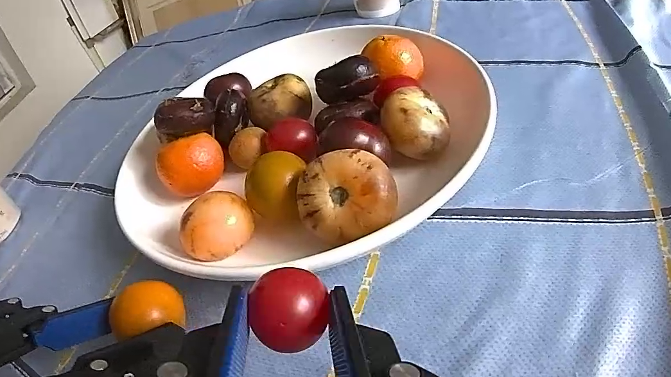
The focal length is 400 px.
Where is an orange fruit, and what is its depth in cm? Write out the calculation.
Position in the image: (189, 164)
Edge pixels: (158, 176), (223, 156)
Apparent span = √((223 - 158)² + (176 - 156)²) = 68 px
True span ≈ 4.5 cm
Distance from the camera = focal length · true span / apparent span = 400 · 4.5 / 68 = 26.5 cm
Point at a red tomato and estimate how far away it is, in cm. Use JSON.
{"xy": [288, 300], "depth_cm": 11.6}
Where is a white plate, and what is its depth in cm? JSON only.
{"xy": [149, 214], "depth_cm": 24.8}
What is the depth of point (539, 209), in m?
0.180
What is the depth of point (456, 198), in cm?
20.4
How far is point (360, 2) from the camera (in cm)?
41.7
